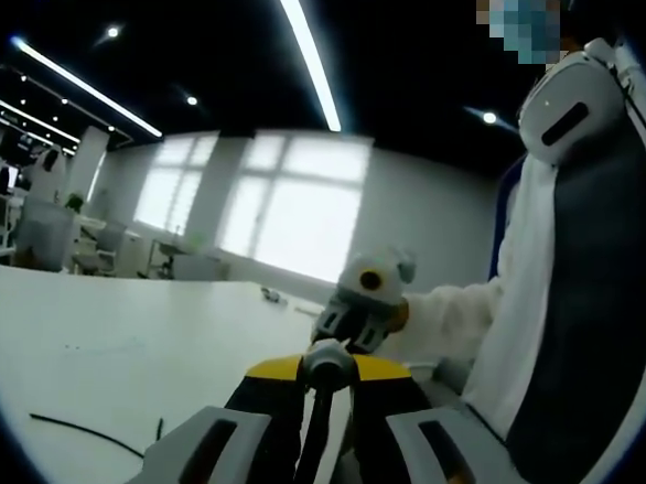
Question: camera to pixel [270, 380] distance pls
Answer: Roughly 0.07 metres.

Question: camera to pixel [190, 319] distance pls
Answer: Roughly 0.78 metres.

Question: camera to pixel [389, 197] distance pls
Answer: Roughly 2.41 metres.

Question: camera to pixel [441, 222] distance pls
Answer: Roughly 2.26 metres.

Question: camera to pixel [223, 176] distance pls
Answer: Roughly 2.89 metres.

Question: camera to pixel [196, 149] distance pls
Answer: Roughly 3.08 metres.

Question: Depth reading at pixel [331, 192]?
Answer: Roughly 2.57 metres from the viewpoint.

